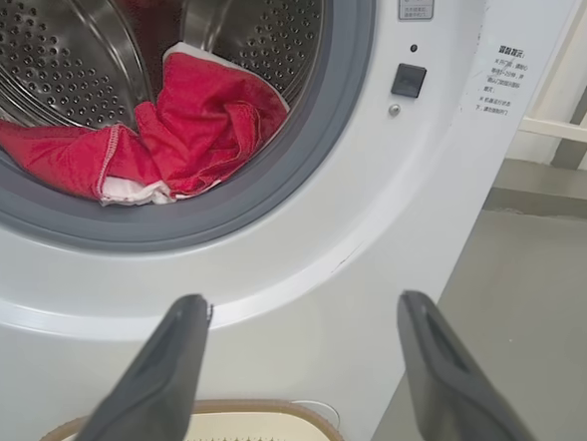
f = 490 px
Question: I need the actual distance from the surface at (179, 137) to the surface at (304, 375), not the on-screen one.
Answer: roughly 0.256 m

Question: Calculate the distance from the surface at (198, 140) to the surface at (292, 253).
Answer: roughly 0.126 m

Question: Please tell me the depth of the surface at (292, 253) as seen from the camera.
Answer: roughly 0.418 m

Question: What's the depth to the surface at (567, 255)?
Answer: roughly 1.244 m

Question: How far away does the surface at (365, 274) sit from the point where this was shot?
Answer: roughly 0.419 m

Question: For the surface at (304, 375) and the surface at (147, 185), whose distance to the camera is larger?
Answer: the surface at (304, 375)

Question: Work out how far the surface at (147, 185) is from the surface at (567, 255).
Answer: roughly 1.193 m

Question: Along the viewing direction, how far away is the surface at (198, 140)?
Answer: roughly 0.422 m

